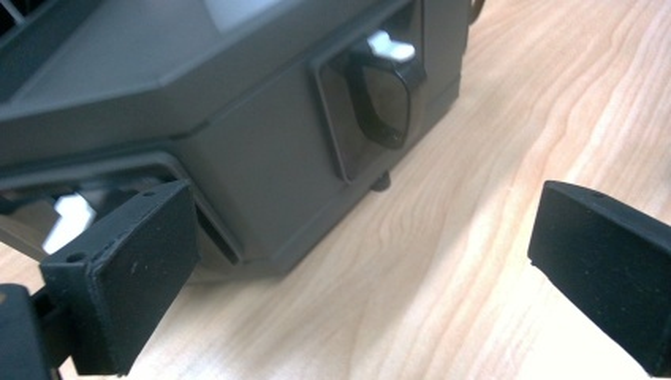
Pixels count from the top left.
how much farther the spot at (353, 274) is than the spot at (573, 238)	12 cm
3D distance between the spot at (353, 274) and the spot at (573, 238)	13 cm
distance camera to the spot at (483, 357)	16 cm
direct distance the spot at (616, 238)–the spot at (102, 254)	9 cm
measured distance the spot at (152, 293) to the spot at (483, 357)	15 cm
